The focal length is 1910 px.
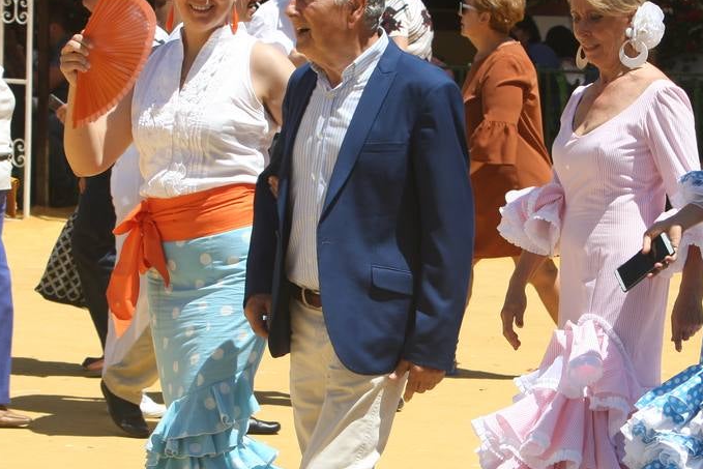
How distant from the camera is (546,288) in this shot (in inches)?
355

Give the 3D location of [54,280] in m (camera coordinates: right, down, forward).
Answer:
(-1.50, 0.23, 9.68)

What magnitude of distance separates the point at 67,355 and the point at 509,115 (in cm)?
290

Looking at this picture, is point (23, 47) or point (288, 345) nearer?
point (288, 345)

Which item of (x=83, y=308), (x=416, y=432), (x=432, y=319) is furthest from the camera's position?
(x=83, y=308)

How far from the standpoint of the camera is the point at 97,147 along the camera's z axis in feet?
18.4

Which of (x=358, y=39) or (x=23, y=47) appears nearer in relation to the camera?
(x=358, y=39)

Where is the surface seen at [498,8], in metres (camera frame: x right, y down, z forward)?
(0.70, -1.08, 9.10)

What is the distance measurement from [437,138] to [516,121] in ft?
14.8

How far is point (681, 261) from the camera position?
18.5 feet

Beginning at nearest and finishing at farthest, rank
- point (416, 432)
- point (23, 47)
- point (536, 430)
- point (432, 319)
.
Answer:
point (432, 319)
point (536, 430)
point (416, 432)
point (23, 47)

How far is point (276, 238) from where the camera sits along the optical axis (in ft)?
16.1

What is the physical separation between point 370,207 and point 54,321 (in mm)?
7145

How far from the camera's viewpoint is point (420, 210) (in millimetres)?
4694

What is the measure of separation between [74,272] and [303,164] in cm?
501

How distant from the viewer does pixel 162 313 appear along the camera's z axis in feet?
17.5

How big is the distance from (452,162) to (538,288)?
4.45 metres

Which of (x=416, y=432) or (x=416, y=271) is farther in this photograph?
(x=416, y=432)

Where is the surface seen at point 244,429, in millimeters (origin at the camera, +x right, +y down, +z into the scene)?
(-288, 526, 5166)

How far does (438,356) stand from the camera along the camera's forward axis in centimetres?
465

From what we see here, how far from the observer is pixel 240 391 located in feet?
17.0

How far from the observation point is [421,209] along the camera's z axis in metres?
4.69

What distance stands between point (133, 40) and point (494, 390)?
13.9 ft
